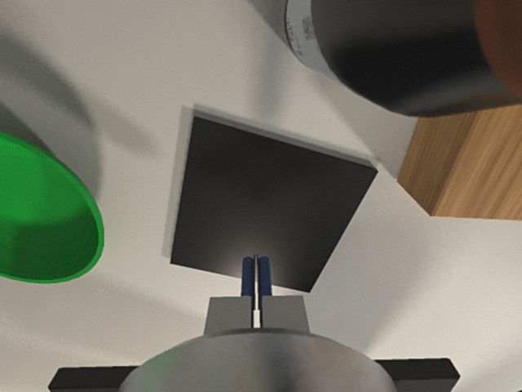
Quick check: the tile at x=263, y=204 or the bowl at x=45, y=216, which is closer to the claw?
Options: the tile | the bowl
Answer:
the tile
Determine if the end effector, advanced 2 centimeters along its pointing direction, would still be short of the spot at pixel x=508, y=388.
Options: Yes | No
Answer:
Yes
Lateral shift needed to align the end effector with the block at x=466, y=165?
Options: 8.3 centimeters to the right | 8.3 centimeters to the left
Answer:
8.3 centimeters to the right
How far from the tips of my gripper is the spot at pixel x=408, y=216?
Options: 18.7 centimeters | 9.8 centimeters
Answer:
9.8 centimeters
gripper pushed 8 centimeters where it points... still short of the spot at pixel x=95, y=126?
Options: Yes | No
Answer:
No
In the image from the wrist camera, what shift lines the gripper up on the spot at pixel x=95, y=126?
Options: 8.0 centimeters to the left, then 5.9 centimeters down | 8.0 centimeters to the left, then 5.9 centimeters up | 8.0 centimeters to the right, then 5.9 centimeters up | 8.0 centimeters to the right, then 5.9 centimeters down
Answer:
8.0 centimeters to the left, then 5.9 centimeters up
what in-plane offset gets the end effector aligned with the spot at pixel x=508, y=388 in the wrist cam view
Options: 24.9 centimeters to the right, then 20.1 centimeters down | 24.9 centimeters to the left, then 20.1 centimeters up | 24.9 centimeters to the left, then 20.1 centimeters down | 24.9 centimeters to the right, then 20.1 centimeters up
Answer:
24.9 centimeters to the right, then 20.1 centimeters down
Which vertical adjustment, up or down in the camera picture, aims the jaws straight at the block at x=466, y=165?
Options: up | down
Answer:
up
